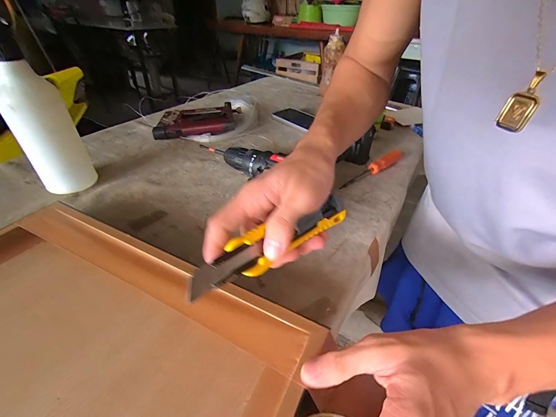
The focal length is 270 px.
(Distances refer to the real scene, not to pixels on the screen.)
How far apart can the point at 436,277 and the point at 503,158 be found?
0.265 metres

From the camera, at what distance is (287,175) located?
0.212 m

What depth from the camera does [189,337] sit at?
0.235 m

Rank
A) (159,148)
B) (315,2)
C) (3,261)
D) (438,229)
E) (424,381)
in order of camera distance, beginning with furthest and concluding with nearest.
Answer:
(315,2) → (159,148) → (438,229) → (3,261) → (424,381)

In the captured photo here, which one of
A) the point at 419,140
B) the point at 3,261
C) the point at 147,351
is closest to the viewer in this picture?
the point at 147,351

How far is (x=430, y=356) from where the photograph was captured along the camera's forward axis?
0.582 ft

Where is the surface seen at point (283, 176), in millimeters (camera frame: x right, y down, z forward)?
(5, -25, 212)

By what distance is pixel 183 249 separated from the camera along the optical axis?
328mm

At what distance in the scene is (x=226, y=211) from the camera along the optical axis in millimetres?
205

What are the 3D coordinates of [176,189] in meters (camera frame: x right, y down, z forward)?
(-0.161, -0.030, 0.430)

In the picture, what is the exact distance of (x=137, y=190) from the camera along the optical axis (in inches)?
16.71

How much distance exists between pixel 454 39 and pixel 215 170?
366mm

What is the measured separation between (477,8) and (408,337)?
22.6 cm

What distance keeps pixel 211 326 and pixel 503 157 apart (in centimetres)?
26.8

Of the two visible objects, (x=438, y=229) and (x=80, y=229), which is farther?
(x=438, y=229)

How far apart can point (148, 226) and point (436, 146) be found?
0.358 meters

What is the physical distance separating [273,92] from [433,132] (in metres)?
0.685

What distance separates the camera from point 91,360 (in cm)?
21.8

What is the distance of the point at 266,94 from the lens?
2.753 ft

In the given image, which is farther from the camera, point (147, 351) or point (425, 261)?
point (425, 261)

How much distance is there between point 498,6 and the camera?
168 mm

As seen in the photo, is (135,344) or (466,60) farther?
(135,344)

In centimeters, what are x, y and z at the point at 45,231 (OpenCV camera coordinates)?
(-26.4, 2.6, 30.9)
